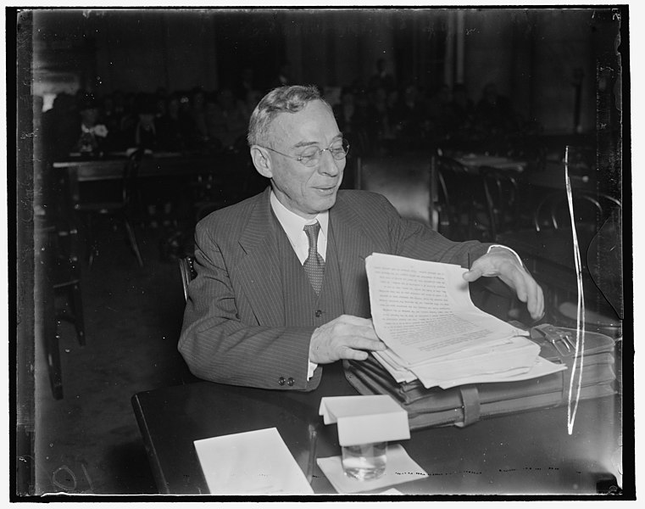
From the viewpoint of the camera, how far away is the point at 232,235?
6.42 ft

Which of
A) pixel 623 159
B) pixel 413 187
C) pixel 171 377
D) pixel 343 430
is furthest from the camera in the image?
pixel 171 377

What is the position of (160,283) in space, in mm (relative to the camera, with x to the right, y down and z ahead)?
(-1283, 232, 5277)

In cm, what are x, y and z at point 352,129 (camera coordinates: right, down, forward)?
(37, -157, 834)

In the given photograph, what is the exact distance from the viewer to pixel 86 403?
331 centimetres

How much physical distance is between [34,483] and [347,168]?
1599mm

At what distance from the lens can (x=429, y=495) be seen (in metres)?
1.33

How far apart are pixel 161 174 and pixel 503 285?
4.69 m

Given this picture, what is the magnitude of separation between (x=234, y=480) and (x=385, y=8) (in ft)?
4.26

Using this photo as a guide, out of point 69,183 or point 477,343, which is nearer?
point 477,343

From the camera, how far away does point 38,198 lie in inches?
71.3

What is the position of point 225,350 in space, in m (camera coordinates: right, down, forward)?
(-0.24, 0.24, 1.67)

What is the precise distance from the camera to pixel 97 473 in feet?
5.75

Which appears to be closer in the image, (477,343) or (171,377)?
(477,343)

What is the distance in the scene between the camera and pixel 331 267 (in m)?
2.05

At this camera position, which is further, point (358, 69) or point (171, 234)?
point (171, 234)

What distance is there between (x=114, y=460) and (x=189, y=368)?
3.70ft

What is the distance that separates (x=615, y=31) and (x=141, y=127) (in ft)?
20.5

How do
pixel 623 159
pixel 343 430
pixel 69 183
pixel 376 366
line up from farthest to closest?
pixel 69 183
pixel 623 159
pixel 376 366
pixel 343 430

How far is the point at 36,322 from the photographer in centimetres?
184

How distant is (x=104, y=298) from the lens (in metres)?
5.12

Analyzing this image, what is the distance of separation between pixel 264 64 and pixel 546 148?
15.8 feet

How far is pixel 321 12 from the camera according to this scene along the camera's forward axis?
1.86 metres
